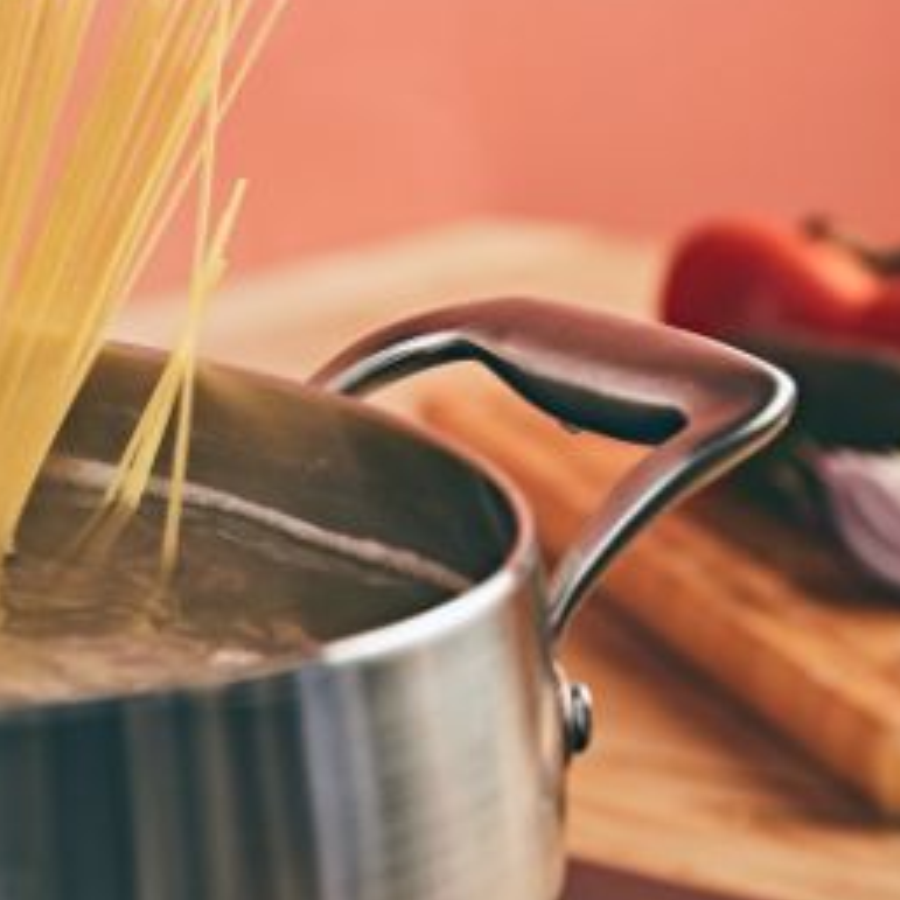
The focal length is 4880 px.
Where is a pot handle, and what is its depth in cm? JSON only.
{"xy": [597, 397], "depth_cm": 70.7}
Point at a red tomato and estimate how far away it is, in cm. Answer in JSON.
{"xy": [765, 281], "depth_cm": 155.1}
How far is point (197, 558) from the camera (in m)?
0.718
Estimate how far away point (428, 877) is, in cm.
60.4
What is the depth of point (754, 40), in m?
2.213
